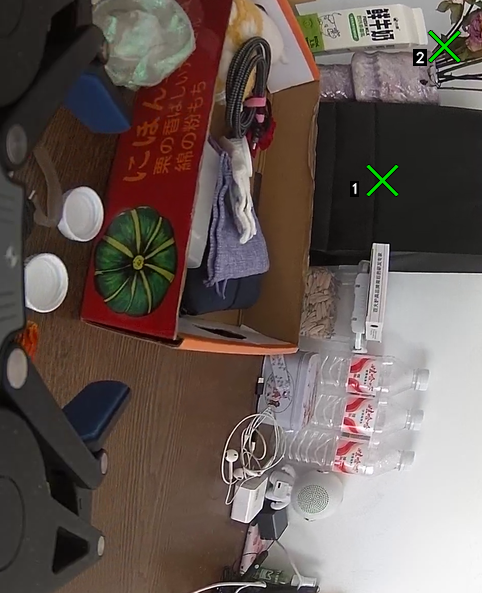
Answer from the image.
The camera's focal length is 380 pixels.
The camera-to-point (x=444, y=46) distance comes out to 0.478 m.
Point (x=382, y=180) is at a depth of 0.509 m.
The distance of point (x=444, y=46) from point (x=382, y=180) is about 0.294 m.
